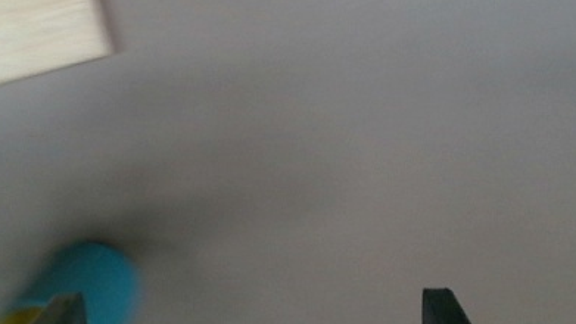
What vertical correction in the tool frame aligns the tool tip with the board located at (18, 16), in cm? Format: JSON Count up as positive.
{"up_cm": 8.6}
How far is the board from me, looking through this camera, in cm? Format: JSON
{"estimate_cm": 40.3}
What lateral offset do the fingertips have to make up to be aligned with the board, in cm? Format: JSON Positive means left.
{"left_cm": 18.1}
